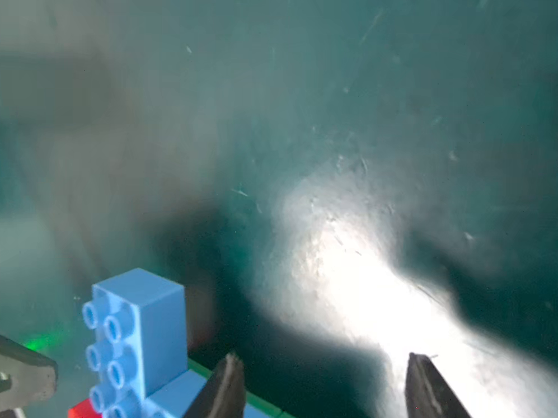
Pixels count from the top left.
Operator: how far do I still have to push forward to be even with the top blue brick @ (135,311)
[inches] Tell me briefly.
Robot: It's 1.3 in.
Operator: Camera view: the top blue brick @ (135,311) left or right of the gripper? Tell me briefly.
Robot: Left, that's it.
